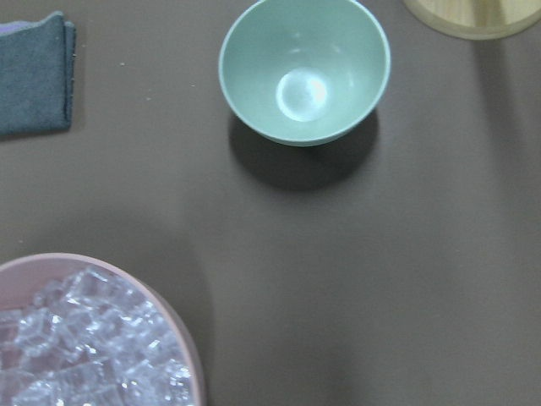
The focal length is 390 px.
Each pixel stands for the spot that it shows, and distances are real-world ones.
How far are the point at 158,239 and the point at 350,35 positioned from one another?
0.797 ft

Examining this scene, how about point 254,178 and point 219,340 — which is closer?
point 219,340

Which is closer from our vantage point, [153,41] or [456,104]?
[456,104]

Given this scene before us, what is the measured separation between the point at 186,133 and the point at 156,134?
2.9 cm

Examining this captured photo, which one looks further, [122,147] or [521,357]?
[122,147]

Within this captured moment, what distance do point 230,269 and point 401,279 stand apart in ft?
0.469

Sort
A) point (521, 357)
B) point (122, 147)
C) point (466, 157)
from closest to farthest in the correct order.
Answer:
1. point (521, 357)
2. point (466, 157)
3. point (122, 147)

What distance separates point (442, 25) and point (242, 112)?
203mm

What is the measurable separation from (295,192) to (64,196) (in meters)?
0.220

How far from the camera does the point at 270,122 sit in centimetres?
34.0

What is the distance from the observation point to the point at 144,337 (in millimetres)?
261

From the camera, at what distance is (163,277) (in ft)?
1.128

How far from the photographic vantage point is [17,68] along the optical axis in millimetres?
398

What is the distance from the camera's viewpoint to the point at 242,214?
1.140ft

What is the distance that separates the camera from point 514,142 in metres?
0.332

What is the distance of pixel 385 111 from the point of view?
1.152ft

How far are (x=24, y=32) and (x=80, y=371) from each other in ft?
1.127

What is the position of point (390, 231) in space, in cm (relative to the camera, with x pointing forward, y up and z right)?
(32.9, -2.5, 10.0)

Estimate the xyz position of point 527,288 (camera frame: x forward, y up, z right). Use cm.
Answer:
(30.7, -6.9, 20.2)

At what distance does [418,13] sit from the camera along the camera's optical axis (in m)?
0.363

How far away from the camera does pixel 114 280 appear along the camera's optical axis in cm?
26.4

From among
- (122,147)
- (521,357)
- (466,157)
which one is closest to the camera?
(521,357)

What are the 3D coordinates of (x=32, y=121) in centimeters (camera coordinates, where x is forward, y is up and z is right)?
(37.9, 7.8, -23.2)
